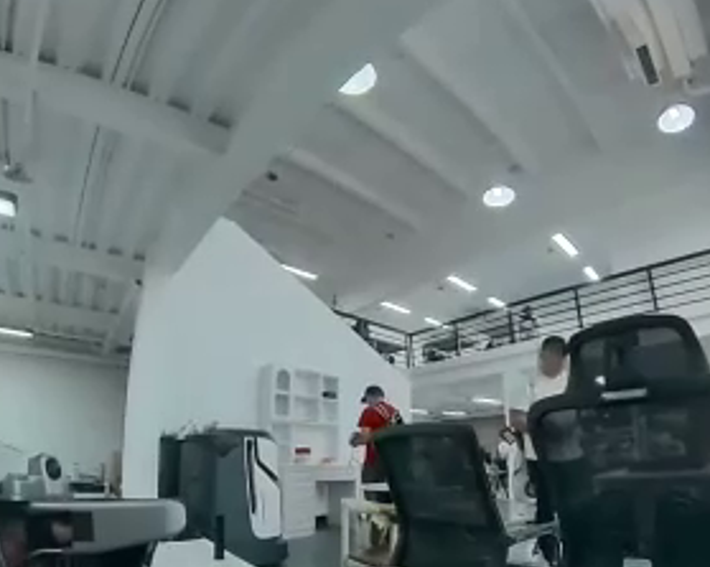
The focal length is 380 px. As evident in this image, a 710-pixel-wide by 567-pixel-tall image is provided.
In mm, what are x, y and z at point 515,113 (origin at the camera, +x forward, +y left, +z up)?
(5414, -2280, 2582)

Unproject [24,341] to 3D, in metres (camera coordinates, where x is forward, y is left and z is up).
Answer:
(4.226, 4.372, -0.528)

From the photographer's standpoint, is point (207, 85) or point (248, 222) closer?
point (207, 85)

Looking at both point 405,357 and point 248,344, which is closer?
point 248,344

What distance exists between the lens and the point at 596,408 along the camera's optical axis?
0.722 metres

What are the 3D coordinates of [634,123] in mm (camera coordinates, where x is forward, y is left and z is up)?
(4875, -3959, 2542)

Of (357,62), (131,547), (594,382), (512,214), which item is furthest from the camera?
(512,214)

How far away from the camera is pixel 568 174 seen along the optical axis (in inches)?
235.33

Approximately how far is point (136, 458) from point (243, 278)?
238.9cm

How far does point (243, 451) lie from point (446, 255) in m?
5.402

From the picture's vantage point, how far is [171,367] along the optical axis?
319.8cm

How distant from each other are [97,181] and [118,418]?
139.54 inches

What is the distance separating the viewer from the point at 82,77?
1.662 meters

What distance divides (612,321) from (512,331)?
18.503 ft

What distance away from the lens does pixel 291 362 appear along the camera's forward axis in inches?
178.24

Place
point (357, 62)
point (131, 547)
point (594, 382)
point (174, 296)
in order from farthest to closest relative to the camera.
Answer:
point (174, 296) → point (357, 62) → point (594, 382) → point (131, 547)

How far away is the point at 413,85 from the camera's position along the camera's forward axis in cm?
511.7

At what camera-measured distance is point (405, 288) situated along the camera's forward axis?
721.1 centimetres

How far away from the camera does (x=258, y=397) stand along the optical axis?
4002 millimetres

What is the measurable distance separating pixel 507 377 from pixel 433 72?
177.85 inches

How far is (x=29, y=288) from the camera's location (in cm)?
382.4

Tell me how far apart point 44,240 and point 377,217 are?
524.4 cm

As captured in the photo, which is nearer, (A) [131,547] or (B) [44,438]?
(A) [131,547]
